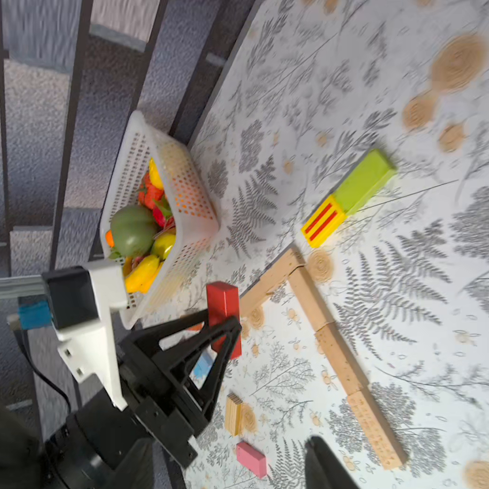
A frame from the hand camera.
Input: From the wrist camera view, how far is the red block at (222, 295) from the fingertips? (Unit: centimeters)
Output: 17.8
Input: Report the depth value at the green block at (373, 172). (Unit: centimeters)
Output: 31.0
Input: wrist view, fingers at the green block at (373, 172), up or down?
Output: up
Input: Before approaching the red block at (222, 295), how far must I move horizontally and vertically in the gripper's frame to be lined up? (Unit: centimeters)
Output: left 0.4, down 4.7
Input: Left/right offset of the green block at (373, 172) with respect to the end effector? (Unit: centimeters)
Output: right 14.2
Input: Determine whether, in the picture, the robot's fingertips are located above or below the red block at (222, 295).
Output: below
